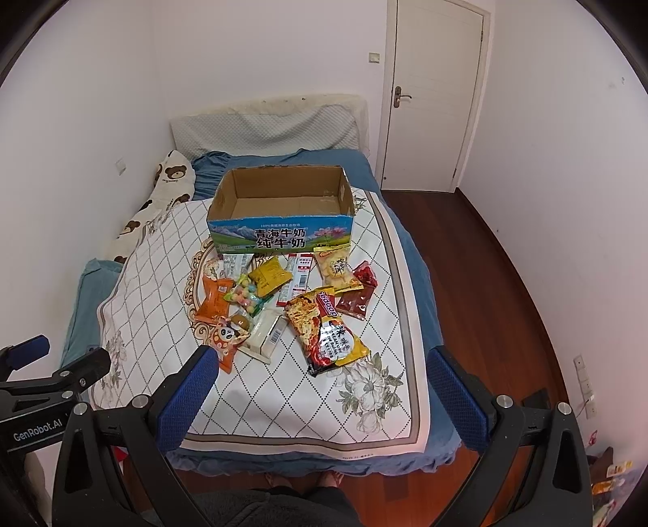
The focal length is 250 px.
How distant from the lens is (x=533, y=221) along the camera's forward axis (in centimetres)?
126.6

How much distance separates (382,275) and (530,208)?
1546 mm

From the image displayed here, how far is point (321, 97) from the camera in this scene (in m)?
1.46

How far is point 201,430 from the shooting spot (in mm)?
426

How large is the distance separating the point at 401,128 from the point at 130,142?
1957 mm

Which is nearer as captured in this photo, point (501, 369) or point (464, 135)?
point (501, 369)

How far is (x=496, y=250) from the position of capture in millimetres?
1699

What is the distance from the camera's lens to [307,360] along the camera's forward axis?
1.577 feet

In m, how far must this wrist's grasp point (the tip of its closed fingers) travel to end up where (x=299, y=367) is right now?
0.38

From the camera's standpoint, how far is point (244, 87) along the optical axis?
1.36 metres

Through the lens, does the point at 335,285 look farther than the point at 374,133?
No

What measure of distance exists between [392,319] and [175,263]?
0.58 metres

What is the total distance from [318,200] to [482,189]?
1.80 meters

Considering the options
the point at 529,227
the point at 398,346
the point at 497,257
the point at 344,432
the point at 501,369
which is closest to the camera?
the point at 344,432

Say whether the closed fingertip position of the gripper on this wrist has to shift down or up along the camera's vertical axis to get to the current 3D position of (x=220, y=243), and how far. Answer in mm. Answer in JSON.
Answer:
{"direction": "up", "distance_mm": 110}

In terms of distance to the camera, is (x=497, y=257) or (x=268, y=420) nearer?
(x=268, y=420)

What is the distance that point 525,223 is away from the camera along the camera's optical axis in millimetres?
1356

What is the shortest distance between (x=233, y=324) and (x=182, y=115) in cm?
183.0

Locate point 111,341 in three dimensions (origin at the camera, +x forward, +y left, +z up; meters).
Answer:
(0.481, 0.573, -0.181)

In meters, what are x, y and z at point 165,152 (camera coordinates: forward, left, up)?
(1.452, 1.190, 0.915)

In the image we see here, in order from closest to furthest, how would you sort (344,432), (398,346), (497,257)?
(344,432) → (398,346) → (497,257)

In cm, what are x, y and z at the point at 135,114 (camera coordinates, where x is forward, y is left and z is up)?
(101.3, 120.7, 102.4)

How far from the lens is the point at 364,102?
1505 millimetres

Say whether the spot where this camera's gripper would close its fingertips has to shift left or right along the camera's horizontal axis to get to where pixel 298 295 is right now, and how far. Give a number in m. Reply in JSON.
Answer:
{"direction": "left", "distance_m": 0.056}

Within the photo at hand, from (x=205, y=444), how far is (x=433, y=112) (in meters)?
2.32

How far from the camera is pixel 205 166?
1601mm

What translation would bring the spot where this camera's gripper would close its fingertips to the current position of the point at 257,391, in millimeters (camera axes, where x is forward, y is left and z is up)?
(319, 132, -194)
